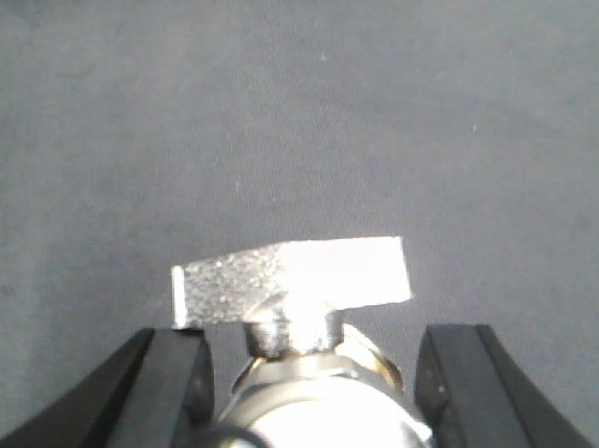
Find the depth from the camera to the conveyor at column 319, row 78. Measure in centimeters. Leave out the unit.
60.8

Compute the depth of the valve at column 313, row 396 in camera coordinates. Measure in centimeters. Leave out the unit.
9.7

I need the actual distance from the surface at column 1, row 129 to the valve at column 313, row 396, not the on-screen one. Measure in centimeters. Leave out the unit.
59.8

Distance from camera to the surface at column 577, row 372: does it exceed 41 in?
no

